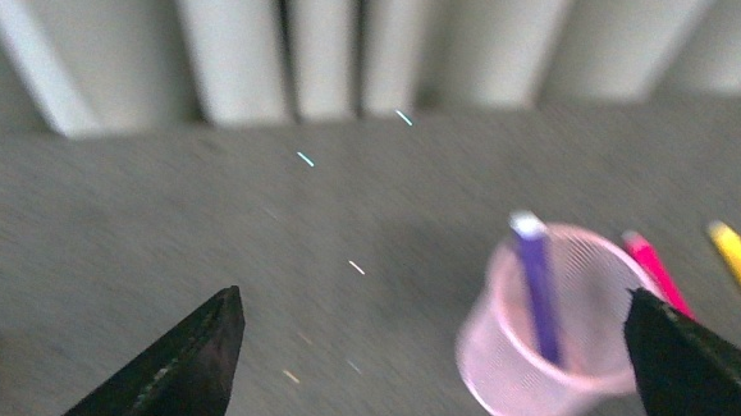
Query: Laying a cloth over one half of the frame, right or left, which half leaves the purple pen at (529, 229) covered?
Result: right
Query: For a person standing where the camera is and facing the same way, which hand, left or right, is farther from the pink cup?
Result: left
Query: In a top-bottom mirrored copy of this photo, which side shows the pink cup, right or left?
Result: right
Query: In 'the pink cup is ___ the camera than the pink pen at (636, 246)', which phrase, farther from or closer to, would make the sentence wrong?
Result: farther from
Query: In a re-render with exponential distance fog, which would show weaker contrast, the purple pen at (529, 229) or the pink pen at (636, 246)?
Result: the pink pen
